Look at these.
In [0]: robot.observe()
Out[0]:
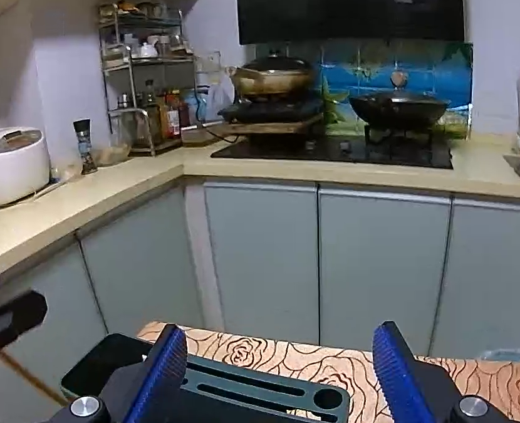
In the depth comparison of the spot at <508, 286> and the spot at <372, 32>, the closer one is the spot at <508, 286>.
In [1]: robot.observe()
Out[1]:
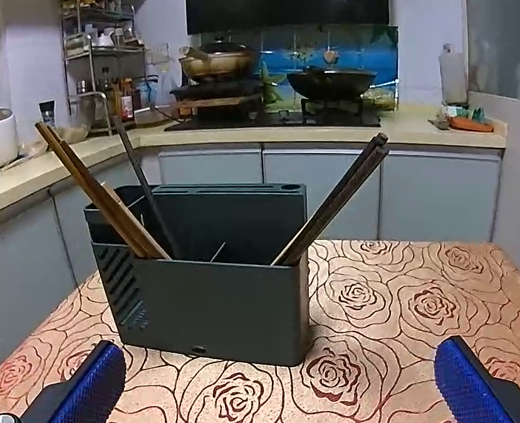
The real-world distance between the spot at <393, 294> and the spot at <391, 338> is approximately 0.1 m.
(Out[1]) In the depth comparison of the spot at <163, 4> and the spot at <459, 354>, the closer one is the spot at <459, 354>.
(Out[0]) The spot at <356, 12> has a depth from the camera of 1.2 m.
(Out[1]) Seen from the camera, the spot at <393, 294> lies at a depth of 0.5 m.
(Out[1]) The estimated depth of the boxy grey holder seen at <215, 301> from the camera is 0.3 m.
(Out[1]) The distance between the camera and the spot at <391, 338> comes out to 0.4 m.
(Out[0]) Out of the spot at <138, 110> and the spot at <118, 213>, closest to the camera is the spot at <118, 213>.
